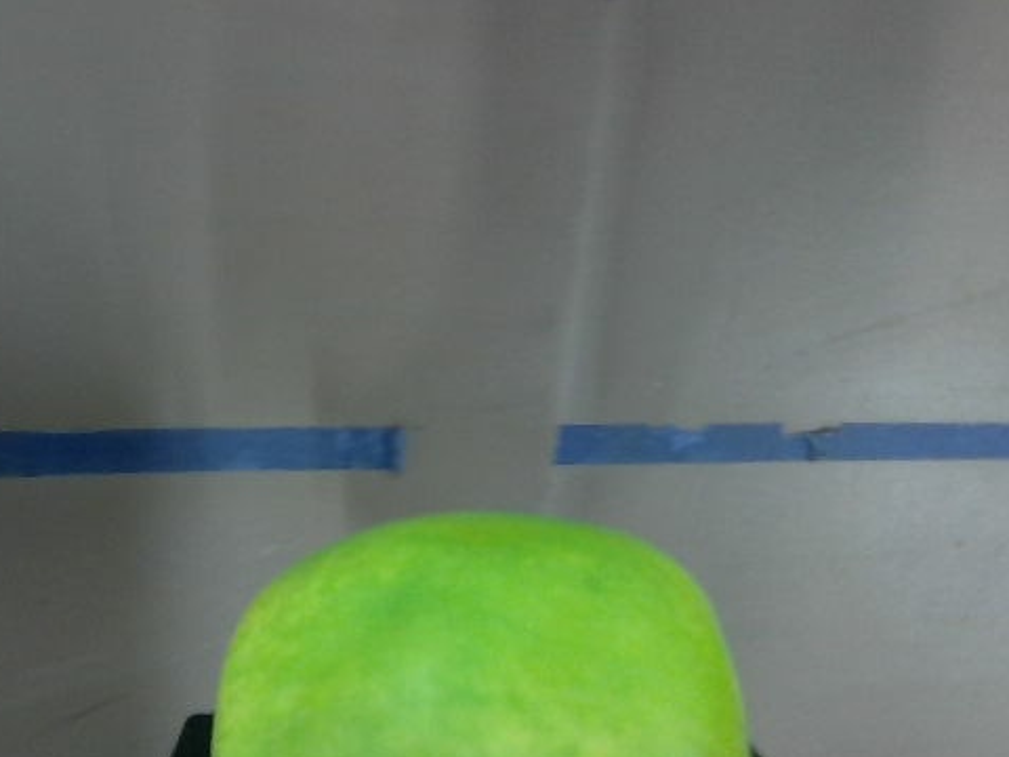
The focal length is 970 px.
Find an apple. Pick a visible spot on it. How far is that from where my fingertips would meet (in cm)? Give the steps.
Where the fingertips would meet: pixel (453, 753), depth ~ 16.0 cm
Apple: pixel (482, 705), depth ~ 12.8 cm
Ahead = object depth - fingertip depth = 12.8 - 16.0 = -3.2 cm
Right of the fingertips ~ 0.1 cm
Down from the fingertips ~ -1.8 cm
Straight-line distance = sqrt(ahead**2 + right**2 + down**2) = sqrt((-3.2)**2 + 0.1**2 + (-1.8)**2) = 3.7 cm
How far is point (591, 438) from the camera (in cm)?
23.0
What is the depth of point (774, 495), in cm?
24.5
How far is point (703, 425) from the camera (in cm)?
23.6
